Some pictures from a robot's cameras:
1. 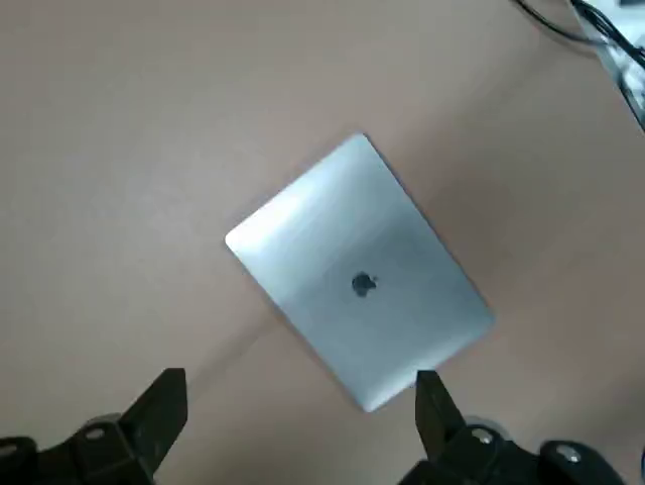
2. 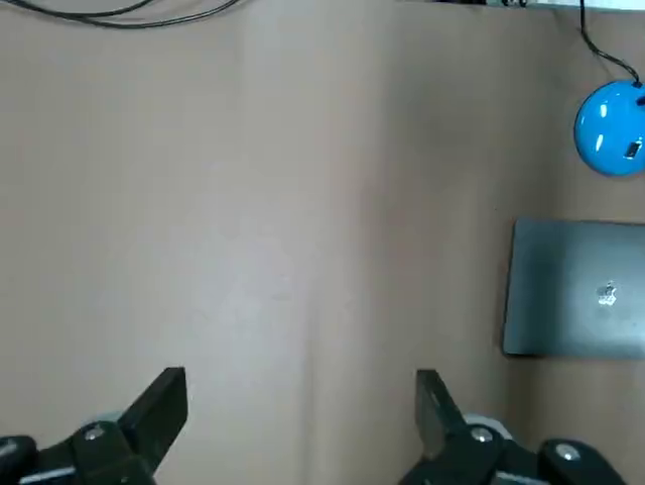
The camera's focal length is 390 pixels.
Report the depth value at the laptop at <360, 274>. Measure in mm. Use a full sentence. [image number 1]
Looking through the camera, the laptop at <360, 274> is about 500 mm away.
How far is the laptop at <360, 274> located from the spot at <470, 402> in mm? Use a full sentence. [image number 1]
The estimated distance from the spot at <470, 402> to the laptop at <360, 274> is 244 mm.
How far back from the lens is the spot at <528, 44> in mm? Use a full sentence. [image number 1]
The camera's distance to the spot at <528, 44> comes out to 457 mm.
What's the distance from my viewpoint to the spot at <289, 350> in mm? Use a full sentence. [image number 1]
The distance from the camera to the spot at <289, 350> is 518 mm.
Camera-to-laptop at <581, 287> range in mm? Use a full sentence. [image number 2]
The depth of the laptop at <581, 287> is 612 mm.
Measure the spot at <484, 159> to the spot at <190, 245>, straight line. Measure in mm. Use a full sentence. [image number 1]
Measured point to point, the spot at <484, 159> and the spot at <190, 245> are 381 mm apart.
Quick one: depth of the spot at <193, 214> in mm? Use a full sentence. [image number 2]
The spot at <193, 214> sits 597 mm from the camera.
